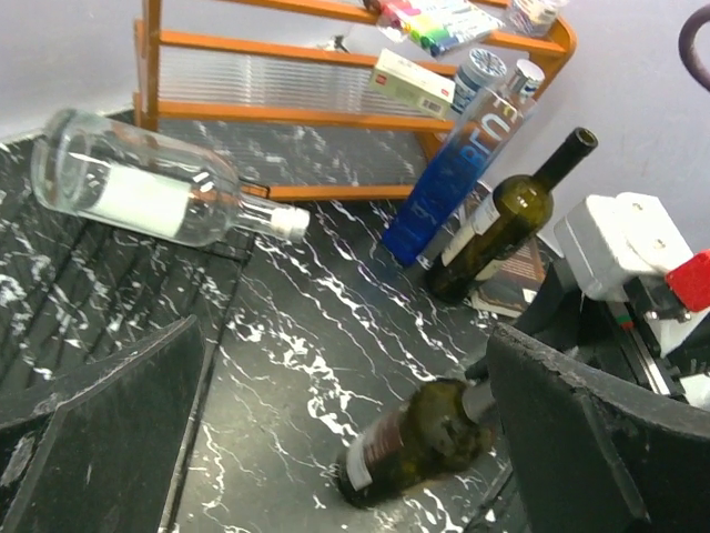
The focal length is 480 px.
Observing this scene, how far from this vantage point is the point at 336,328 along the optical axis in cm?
60.8

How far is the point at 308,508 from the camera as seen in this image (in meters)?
0.480

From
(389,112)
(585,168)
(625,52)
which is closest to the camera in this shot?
(389,112)

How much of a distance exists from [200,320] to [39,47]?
0.381m

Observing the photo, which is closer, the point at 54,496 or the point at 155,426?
the point at 54,496

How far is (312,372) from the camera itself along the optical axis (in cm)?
56.2

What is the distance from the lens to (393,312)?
2.139ft

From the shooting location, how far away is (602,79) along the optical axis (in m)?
0.717

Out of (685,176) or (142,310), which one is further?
(685,176)

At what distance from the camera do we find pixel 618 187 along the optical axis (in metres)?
0.771

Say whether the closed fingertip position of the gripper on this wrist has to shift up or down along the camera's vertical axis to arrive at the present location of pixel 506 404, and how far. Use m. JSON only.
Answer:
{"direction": "down", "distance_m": 0.018}

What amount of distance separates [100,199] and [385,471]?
0.343m

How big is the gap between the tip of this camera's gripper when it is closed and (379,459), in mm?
305

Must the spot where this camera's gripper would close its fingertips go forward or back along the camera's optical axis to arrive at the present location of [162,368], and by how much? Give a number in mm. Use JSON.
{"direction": "back", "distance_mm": 31}

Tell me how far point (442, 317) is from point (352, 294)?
0.441ft

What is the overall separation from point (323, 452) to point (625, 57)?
2.213 ft

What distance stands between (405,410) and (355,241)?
34.6 centimetres

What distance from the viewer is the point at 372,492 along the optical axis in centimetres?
44.5

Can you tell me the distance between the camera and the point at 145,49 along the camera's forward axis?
432mm

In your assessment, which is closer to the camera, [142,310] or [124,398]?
[124,398]

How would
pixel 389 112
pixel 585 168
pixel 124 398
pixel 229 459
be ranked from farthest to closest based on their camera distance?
pixel 585 168, pixel 389 112, pixel 229 459, pixel 124 398

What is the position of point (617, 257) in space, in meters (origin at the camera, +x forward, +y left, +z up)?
(0.193, -0.105, 0.004)

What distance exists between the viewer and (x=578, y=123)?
0.769 metres

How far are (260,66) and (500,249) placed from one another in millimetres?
377

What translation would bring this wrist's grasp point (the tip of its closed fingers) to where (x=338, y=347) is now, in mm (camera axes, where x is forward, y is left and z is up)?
(445, 16, -80)

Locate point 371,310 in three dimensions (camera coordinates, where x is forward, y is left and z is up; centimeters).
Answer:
(64.0, -2.1, -5.9)

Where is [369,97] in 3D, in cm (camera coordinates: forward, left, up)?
(64.1, -2.0, 22.5)
